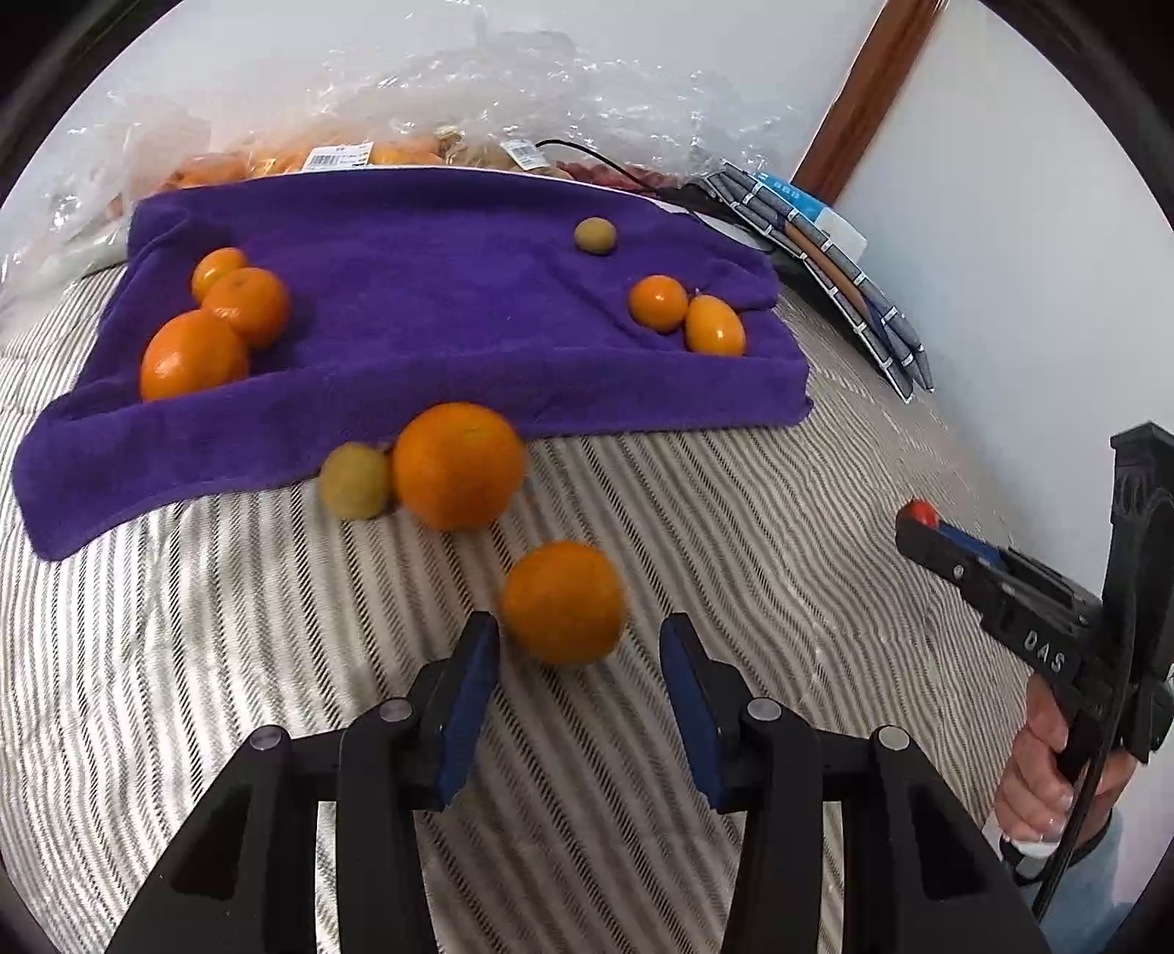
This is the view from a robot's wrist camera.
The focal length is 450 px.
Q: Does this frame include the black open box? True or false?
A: false
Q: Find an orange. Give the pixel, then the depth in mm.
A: column 563, row 602, 111 millimeters
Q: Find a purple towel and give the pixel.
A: column 441, row 309
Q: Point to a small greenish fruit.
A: column 595, row 235
